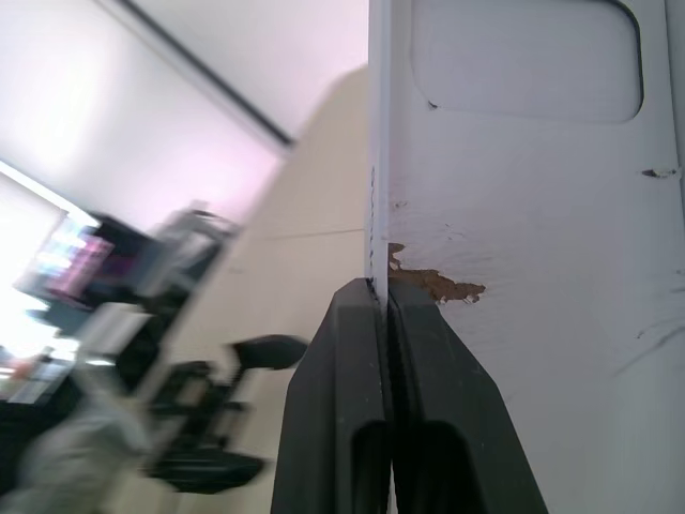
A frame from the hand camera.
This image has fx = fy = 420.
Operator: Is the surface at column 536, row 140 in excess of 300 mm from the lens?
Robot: No
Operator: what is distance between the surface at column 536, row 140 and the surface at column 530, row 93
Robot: About 16 mm
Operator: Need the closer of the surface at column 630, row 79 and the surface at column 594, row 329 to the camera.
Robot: The surface at column 594, row 329
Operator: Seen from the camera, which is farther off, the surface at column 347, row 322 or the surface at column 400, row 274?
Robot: The surface at column 400, row 274
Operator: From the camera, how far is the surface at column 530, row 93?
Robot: About 129 mm
